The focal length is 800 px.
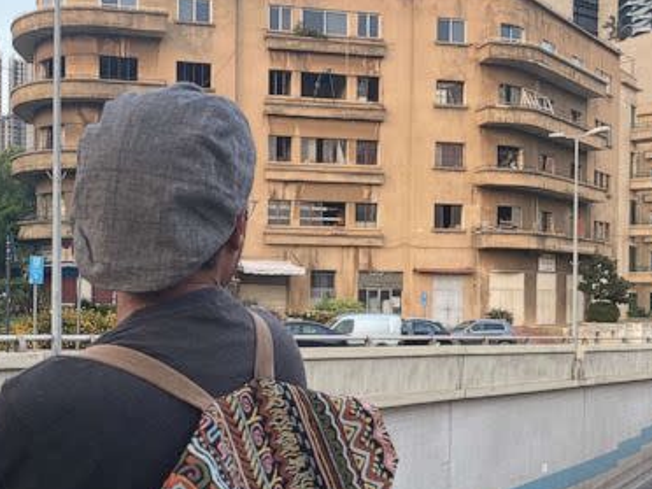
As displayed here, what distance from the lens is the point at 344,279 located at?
134 ft

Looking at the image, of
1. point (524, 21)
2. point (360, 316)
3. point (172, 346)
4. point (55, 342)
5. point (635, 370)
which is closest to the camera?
point (172, 346)

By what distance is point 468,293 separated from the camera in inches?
1684

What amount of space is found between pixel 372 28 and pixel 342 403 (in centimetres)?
4313

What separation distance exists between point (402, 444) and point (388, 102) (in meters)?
26.8

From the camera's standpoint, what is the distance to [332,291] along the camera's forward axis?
40.6 metres

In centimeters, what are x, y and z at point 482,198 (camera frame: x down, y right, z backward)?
(-236, 823, -4346)

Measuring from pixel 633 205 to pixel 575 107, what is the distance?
50.0 feet

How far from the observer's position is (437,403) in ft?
64.7

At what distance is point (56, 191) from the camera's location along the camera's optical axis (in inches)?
750

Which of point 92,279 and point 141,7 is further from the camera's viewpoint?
point 141,7

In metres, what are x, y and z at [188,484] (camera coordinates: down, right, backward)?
(0.30, -0.17, -0.96)

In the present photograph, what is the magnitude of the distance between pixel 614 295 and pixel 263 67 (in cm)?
2275

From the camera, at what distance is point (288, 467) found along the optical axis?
3.65 feet

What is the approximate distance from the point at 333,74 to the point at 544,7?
45.9 ft

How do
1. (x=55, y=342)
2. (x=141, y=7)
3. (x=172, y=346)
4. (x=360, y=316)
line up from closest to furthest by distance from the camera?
(x=172, y=346)
(x=55, y=342)
(x=360, y=316)
(x=141, y=7)

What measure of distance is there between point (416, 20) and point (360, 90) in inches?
195

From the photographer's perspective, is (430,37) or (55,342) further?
(430,37)

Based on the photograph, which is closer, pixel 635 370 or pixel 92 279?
pixel 92 279

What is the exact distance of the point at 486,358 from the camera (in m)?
21.6

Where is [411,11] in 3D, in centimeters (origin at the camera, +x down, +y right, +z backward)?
(-1221, 439, -4360)

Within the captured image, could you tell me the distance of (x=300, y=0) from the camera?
41.5 metres

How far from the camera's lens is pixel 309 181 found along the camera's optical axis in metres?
40.4
